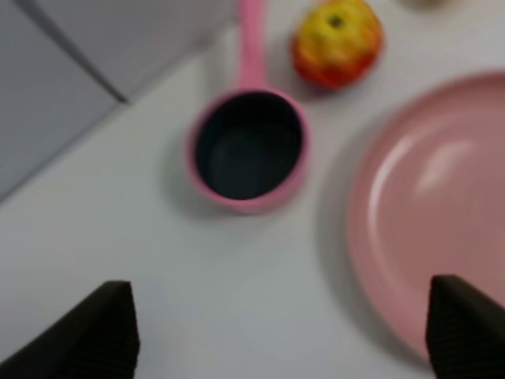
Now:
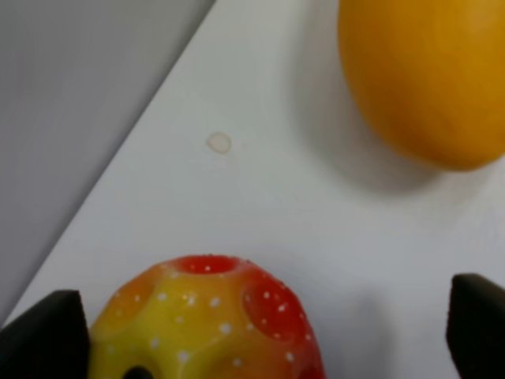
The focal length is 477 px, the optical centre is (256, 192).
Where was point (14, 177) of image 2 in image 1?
out of view
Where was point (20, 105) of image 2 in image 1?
out of view
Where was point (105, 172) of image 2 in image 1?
out of view
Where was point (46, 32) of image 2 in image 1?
out of view
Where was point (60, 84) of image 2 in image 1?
out of view
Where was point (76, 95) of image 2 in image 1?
out of view
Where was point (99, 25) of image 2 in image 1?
out of view
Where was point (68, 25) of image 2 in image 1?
out of view
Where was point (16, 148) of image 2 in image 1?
out of view
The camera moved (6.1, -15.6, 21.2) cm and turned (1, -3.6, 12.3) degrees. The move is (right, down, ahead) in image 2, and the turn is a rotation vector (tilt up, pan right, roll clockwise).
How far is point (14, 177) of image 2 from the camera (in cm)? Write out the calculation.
Same point in image 1: out of view, so can't triangulate
Depth ≈ 18.2 cm
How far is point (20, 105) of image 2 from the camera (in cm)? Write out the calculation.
Same point in image 1: out of view, so can't triangulate
Depth ≈ 18.2 cm
